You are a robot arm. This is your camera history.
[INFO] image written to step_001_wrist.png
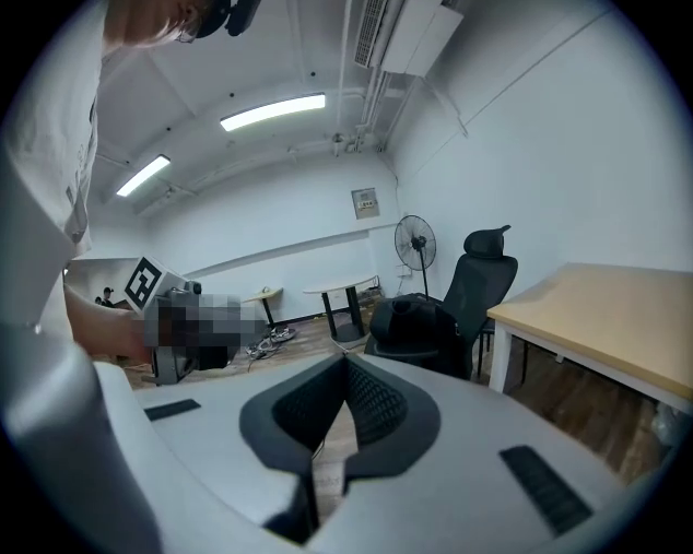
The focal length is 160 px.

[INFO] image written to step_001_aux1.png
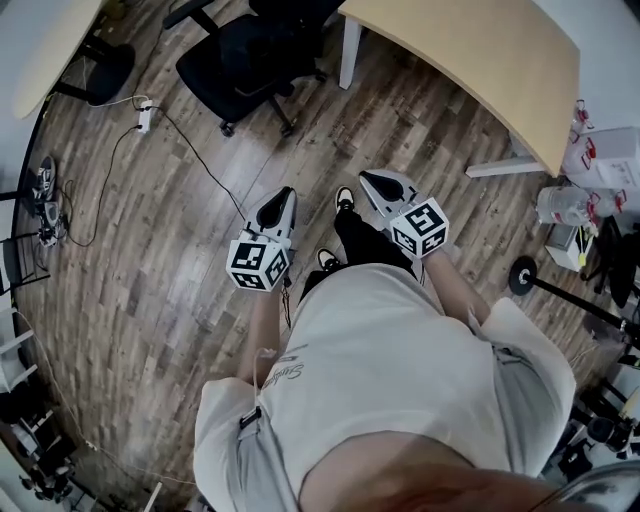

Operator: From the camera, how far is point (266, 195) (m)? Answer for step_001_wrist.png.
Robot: 2.67 meters
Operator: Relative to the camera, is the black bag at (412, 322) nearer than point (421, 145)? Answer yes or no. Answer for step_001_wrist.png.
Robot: yes
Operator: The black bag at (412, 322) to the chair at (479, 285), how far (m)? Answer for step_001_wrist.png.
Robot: 0.47 meters
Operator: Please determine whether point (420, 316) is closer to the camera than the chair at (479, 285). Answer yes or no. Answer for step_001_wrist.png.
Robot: yes
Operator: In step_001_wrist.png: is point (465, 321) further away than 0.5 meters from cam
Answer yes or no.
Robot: yes
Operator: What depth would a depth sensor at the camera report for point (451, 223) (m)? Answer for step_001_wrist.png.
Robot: 1.78 meters
